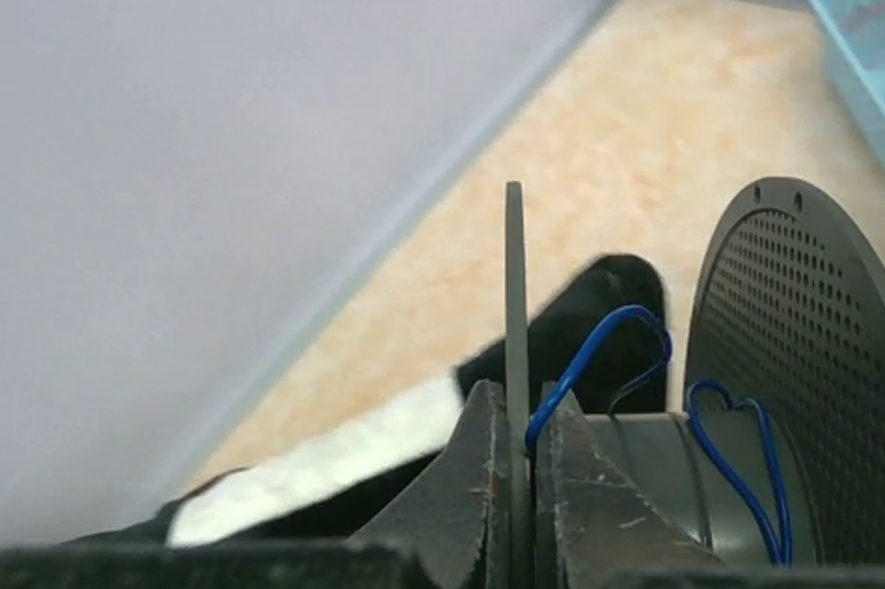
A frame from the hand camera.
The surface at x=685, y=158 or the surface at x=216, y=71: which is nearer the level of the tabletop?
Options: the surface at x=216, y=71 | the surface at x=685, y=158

the surface at x=685, y=158

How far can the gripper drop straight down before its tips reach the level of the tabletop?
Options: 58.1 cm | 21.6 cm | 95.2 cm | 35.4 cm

35.4 cm

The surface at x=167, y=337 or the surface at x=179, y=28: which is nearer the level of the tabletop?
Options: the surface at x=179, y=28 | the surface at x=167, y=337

the surface at x=167, y=337

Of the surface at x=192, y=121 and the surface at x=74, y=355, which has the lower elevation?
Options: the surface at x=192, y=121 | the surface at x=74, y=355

the surface at x=74, y=355

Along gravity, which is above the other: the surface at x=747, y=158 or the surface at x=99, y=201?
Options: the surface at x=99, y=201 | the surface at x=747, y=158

the surface at x=99, y=201

